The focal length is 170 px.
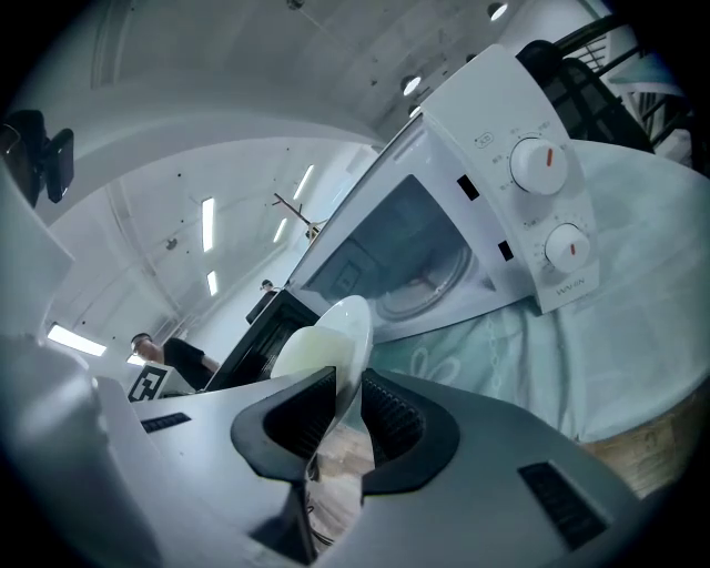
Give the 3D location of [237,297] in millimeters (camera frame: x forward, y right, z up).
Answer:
(4258, -3332, -406)

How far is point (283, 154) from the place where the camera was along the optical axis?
10.036 ft

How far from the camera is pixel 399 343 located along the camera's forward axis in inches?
12.74

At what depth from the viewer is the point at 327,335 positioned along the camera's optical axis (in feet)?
0.405

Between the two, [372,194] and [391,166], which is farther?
[372,194]

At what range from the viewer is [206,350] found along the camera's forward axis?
3.427 meters

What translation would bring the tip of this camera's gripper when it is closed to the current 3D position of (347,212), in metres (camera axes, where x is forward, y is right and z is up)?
(0.076, 0.000, 0.134)

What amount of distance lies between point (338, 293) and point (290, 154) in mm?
4435

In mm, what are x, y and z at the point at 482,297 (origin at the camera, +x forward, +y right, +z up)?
(191, 170, -19)

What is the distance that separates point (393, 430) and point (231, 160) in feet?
12.242

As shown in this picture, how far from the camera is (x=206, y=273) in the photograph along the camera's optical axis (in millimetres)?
3370

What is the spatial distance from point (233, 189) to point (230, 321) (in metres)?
3.293

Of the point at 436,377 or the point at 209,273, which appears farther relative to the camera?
the point at 209,273

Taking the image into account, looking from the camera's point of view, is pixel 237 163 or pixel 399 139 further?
pixel 237 163

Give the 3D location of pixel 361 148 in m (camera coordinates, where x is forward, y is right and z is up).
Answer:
(3.845, 0.194, 3.705)

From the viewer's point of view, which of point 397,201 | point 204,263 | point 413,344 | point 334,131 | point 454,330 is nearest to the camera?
point 397,201

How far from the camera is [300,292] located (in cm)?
32.4

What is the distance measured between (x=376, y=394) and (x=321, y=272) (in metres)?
0.215

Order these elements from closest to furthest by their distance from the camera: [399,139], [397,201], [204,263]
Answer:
[399,139]
[397,201]
[204,263]

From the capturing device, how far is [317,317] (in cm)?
34.2

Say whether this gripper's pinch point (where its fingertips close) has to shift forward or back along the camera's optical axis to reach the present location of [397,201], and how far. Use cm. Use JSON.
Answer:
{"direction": "forward", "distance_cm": 5.0}

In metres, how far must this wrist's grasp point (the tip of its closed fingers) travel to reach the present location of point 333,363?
0.011

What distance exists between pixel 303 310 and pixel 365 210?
23.7 cm

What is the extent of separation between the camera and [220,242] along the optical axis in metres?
3.240

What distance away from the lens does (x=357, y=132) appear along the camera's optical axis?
101.95 inches

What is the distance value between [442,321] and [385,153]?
24.1cm

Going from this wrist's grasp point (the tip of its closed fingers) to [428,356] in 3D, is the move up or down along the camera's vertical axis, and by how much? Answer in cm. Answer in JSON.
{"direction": "down", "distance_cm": 6.5}
